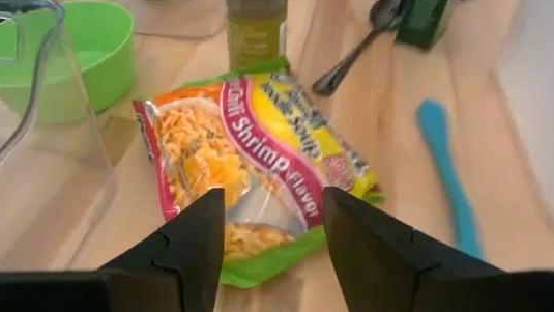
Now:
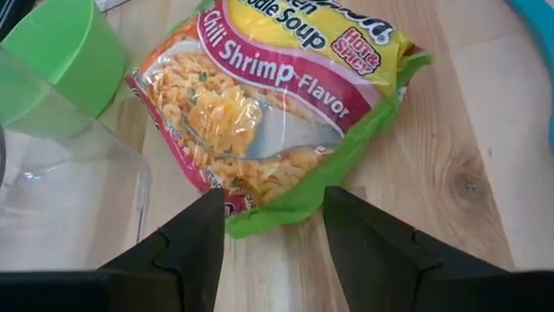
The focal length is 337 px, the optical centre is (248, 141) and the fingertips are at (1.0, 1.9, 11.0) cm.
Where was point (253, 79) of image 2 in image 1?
[253, 156]
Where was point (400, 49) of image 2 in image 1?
[368, 185]
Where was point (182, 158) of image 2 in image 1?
[164, 193]
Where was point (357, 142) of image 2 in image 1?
[314, 240]
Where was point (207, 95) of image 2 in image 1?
[208, 151]
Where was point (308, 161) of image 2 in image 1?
[272, 239]
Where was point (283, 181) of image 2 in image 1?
[246, 248]
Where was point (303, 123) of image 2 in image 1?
[280, 209]
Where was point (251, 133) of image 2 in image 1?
[235, 198]
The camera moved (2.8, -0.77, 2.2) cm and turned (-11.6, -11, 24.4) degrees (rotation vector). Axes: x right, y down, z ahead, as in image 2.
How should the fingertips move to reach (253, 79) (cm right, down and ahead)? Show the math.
Match in image 1: (253, 156)
Lens distortion: small
With the camera's turn undone = (253, 156) rotated by (11.6, 11, -24.4) degrees = (309, 71)
Parallax in x = 309 - 253 = 56 px
Pixels from centre = 309 - 248 = 61 px
Depth = (focal length · move right - pixels from centre · move ahead) / parallax = (337 · 2.8 - 61 · 2.2) / 56 = (943.6 - 134.2) / 56 = 809.4 / 56 = 14.5 cm
Right of the camera = (x - centre x) · depth / focal length = (253 - 248) · 14.5 / 337 = 0.2 cm
Down from the camera = (y - centre y) · depth / focal length = (79 - 141) · 14.5 / 337 = -2.7 cm
Offset = (right, down, depth) - fingertips = (0.2, -2.7, 14.5) - (1.0, 1.9, 11.0) = (-0.8, -4.6, 3.5) cm
Is that point where the fingertips would close? no
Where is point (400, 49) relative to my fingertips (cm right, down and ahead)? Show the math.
Match in image 1: (368, 185)
Lens distortion: small
With the camera's turn undone = (368, 185) rotated by (11.6, 11, -24.4) degrees = (441, 45)
Parallax in x = 441 - 400 = 41 px
Pixels from centre = 441 - 248 = 193 px
Depth = (focal length · move right - pixels from centre · move ahead) / parallax = (337 · 2.8 - 193 · 2.2) / 41 = (943.6 - 424.6) / 41 = 519 / 41 = 12.7 cm
Right of the camera = (x - centre x) · depth / focal length = (400 - 248) · 12.7 / 337 = 5.7 cm
Down from the camera = (y - centre y) · depth / focal length = (49 - 141) · 12.7 / 337 = -3.5 cm
Offset = (right, down, depth) - fingertips = (5.7, -3.5, 12.7) - (1.0, 1.9, 11.0) = (4.7, -5.4, 1.7) cm
Is that point where the fingertips would close? no
